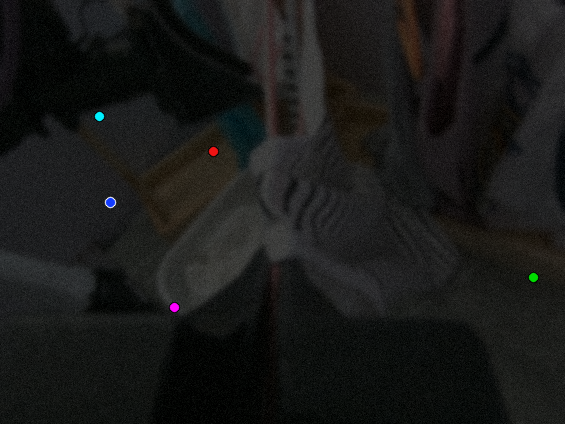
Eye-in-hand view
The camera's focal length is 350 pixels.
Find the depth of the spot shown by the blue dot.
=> 86.4 cm
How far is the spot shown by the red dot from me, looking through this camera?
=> 93.1 cm
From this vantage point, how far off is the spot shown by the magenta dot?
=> 57.8 cm
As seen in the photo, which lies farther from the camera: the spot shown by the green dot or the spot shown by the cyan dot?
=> the spot shown by the cyan dot
